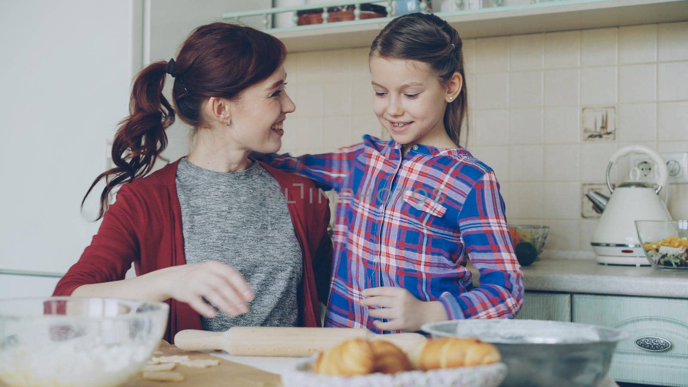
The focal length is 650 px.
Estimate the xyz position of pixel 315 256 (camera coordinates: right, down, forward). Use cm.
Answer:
(-6, 13, 138)

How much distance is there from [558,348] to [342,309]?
0.73 meters

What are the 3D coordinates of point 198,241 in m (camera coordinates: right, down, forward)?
(-0.28, 0.09, 1.23)

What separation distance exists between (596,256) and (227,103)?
109 cm

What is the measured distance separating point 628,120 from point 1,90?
1.86 m

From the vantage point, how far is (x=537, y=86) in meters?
2.00

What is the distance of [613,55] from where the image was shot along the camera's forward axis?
6.29ft

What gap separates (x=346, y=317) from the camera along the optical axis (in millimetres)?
1243

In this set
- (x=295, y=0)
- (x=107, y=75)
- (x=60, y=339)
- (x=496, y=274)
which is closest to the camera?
(x=60, y=339)

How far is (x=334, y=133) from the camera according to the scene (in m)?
2.25

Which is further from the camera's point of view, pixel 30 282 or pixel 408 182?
pixel 30 282

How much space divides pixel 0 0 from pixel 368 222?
1.44 meters

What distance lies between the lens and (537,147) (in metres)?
2.00

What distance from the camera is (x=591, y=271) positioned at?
1580 mm

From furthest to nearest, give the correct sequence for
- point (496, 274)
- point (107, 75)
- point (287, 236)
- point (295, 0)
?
point (295, 0) > point (107, 75) > point (287, 236) > point (496, 274)

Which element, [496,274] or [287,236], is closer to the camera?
[496,274]

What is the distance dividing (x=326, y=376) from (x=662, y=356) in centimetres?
122

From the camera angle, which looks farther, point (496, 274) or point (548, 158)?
point (548, 158)

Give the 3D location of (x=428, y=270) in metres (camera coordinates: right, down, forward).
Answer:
(0.15, 0.14, 1.17)

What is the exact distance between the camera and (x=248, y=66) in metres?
1.28

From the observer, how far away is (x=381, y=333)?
47.8 inches

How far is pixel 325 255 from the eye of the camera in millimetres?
1394

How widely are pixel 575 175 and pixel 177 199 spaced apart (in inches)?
49.2
